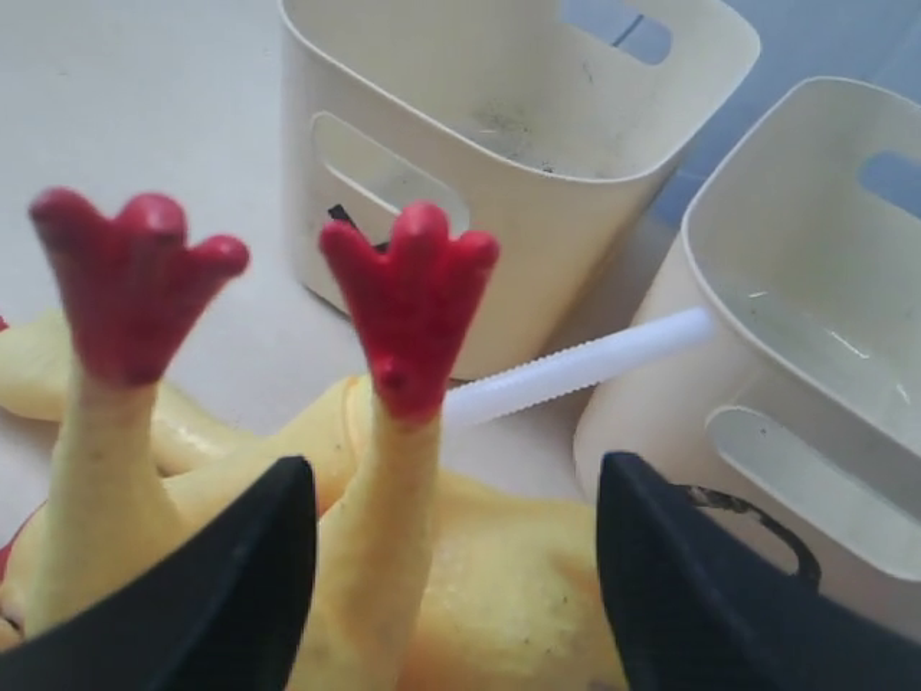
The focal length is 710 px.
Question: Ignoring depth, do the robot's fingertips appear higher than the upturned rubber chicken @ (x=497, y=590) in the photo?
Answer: Yes.

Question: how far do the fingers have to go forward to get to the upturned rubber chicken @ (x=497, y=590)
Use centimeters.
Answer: The upturned rubber chicken @ (x=497, y=590) lies ahead of the gripper tips, along the gripper axis, by 6.6 centimeters.

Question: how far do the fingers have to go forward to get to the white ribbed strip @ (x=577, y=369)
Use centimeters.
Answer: The white ribbed strip @ (x=577, y=369) lies ahead of the gripper tips, along the gripper axis, by 8.8 centimeters.

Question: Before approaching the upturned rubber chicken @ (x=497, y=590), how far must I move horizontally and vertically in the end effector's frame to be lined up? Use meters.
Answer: To center the upturned rubber chicken @ (x=497, y=590) on the tool axis, the gripper moves 0.013 meters to the right and 0.077 meters down.

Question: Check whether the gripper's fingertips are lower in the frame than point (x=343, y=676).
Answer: No.

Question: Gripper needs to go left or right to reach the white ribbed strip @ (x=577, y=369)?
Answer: To center on the white ribbed strip @ (x=577, y=369), the arm must translate right.

